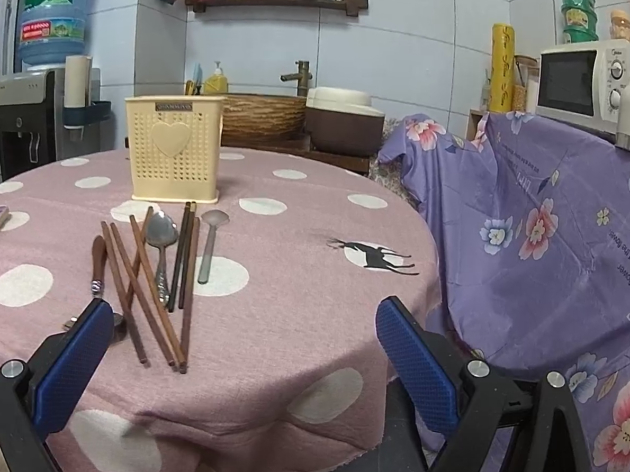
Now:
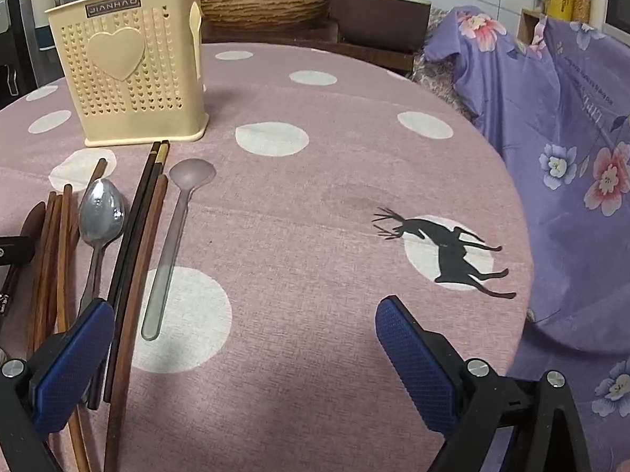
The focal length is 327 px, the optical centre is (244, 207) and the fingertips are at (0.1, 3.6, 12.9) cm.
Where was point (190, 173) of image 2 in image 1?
[214, 217]
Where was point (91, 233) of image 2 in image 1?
[163, 235]
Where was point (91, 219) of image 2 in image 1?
[161, 228]
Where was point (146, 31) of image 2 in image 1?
[193, 127]
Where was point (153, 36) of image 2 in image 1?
[197, 131]
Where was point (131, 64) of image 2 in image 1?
[179, 147]
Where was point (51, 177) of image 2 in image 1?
[112, 213]
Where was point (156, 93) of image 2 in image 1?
[191, 169]
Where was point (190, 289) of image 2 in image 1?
[223, 265]
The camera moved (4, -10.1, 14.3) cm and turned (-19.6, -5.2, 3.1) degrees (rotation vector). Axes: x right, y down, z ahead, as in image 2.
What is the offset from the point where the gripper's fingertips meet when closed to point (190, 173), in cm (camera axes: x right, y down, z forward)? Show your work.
Match in image 1: (214, 217)
Lens distortion: small
With the camera's turn undone = (214, 217) rotated by (19.6, 5.2, -3.1) degrees = (241, 103)
Parallax in y = 103 - 173 = -70 px
Pixels from centre = 103 - 207 = -104 px
Depth = (focal length * move down - pixels from centre * move ahead) / parallax = (327 * (-10.1) - (-104) * 14.3) / (-70) = (-3302.7 - (-1487.2)) / (-70) = -1815.5 / (-70) = 25.9 cm
Right of the camera = (x - centre x) * depth / focal length = (190 - 244) * 25.9 / 327 = -4.3 cm
Down from the camera = (y - centre y) * depth / focal length = (173 - 207) * 25.9 / 327 = -2.7 cm
Offset = (right, down, depth) - fingertips = (-4.3, -2.7, 25.9) - (0.1, 3.6, 12.9) = (-4.4, -6.3, 13.0) cm
Between the fingers? no
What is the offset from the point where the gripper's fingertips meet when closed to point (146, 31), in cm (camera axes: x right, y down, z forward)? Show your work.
Match in image 1: (193, 127)
Lens distortion: too large to triangulate
Depth: about 23.7 cm
Right of the camera: about -8.2 cm
Down from the camera: about -14.8 cm
Offset = (right, down, depth) - fingertips = (-8.2, -14.8, 23.7) - (0.1, 3.6, 12.9) = (-8.3, -18.4, 10.8) cm
Between the fingers? no
